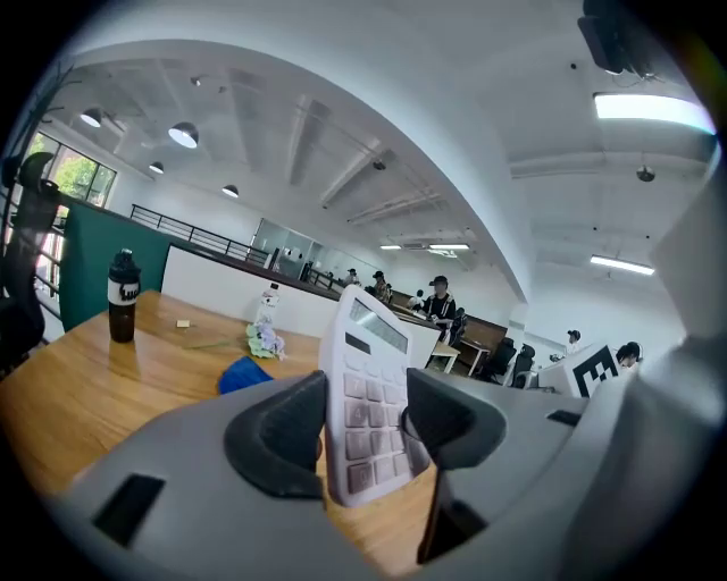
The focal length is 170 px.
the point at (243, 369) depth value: 14 inches
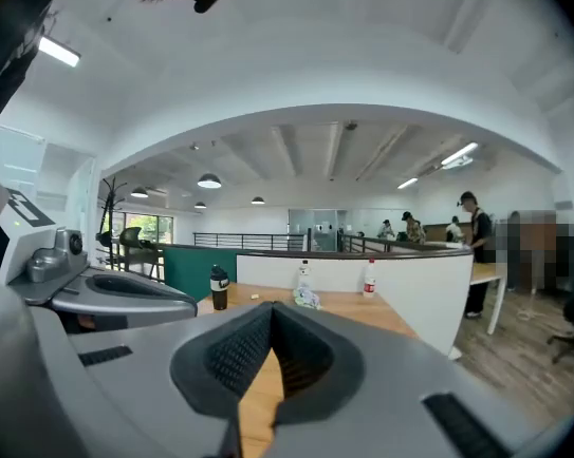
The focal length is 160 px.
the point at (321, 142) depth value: 153 inches
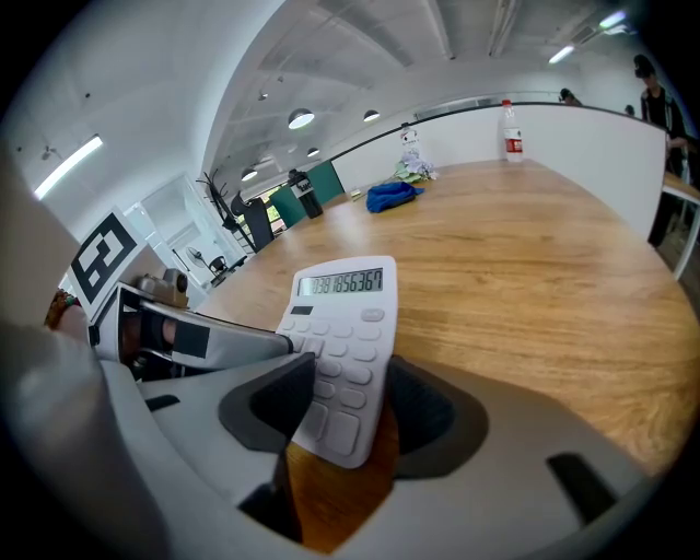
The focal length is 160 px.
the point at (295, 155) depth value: 191 inches
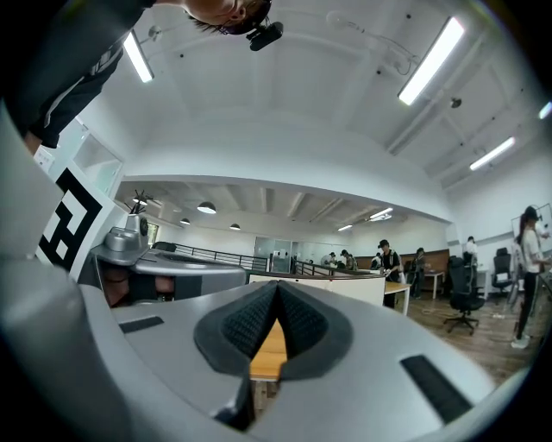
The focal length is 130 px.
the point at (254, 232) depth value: 232 inches
